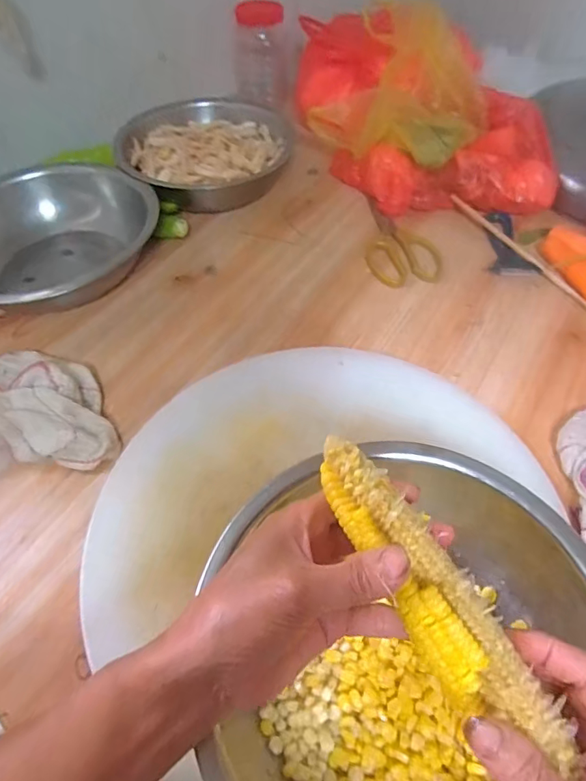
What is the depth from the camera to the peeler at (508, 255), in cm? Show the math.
Edge pixels: (503, 213), (503, 274)
Real size parallel to the image plane: about 8.8 cm
Apparent size = 274 - 213 = 61 px
Focal length: about 480 px
Distance = focal length * real size / apparent size = 480 * 8.8 / 61 = 69.2 cm
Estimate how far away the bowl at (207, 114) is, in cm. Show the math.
Edge pixels: (114, 152), (293, 152)
Real size parallel to the image plane: about 29.8 cm
Apparent size = 293 - 114 = 179 px
Distance = focal length * real size / apparent size = 480 * 29.8 / 179 = 79.9 cm
